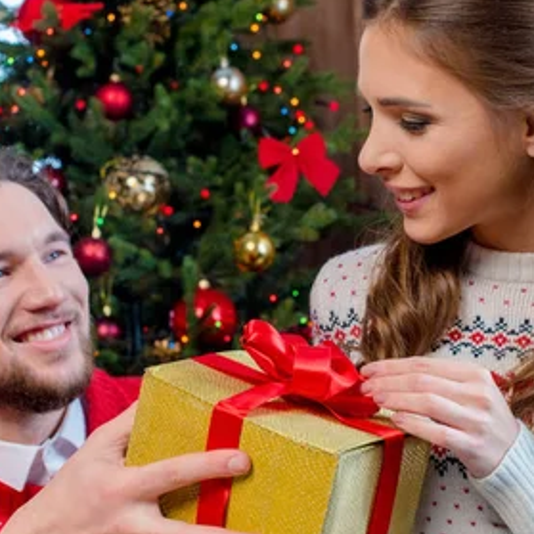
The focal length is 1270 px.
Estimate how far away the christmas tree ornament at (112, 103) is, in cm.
243.9
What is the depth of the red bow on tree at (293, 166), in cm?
248.2
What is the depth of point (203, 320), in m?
2.406
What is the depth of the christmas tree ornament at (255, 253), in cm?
241.4
